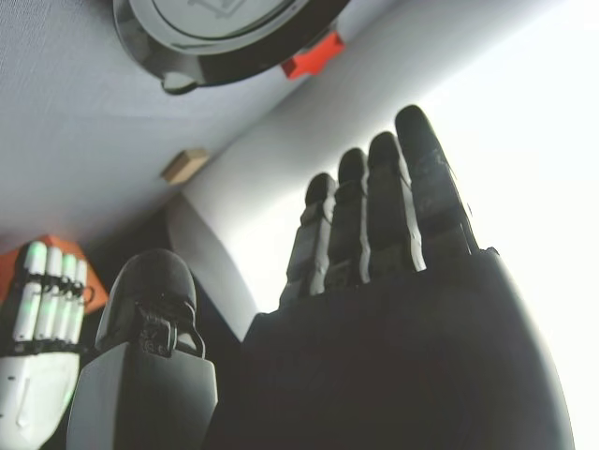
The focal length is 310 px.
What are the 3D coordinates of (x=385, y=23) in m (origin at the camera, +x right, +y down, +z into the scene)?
(0.066, -0.219, 0.312)

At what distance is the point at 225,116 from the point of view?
1.088ft

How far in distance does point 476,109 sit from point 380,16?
0.449 ft

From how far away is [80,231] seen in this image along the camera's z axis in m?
0.423

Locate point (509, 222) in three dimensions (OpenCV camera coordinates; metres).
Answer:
(0.225, -0.020, 0.366)

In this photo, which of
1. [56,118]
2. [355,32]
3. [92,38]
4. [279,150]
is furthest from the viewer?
[279,150]

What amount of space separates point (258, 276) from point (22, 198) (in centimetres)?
29.8

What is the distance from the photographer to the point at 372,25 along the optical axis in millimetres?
315

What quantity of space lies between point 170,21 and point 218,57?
0.047 meters

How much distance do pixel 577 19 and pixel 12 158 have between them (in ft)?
1.567

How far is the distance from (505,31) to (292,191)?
28.6 cm

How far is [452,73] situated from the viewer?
1.039 ft

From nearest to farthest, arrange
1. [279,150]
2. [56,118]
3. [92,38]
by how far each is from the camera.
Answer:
[92,38] < [56,118] < [279,150]

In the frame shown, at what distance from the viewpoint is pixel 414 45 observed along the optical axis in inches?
12.38

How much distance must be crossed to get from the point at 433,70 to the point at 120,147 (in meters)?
0.316

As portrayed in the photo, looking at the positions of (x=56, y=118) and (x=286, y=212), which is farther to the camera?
(x=286, y=212)

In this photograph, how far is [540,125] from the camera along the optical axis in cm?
31.5

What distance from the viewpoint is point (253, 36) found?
0.221 meters

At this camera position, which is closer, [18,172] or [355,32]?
[18,172]

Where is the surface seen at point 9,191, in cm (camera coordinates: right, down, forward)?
(-25.5, -3.9, 24.7)

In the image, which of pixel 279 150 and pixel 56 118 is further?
pixel 279 150

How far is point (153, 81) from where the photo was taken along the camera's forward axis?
218mm

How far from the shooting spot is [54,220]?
1.137ft
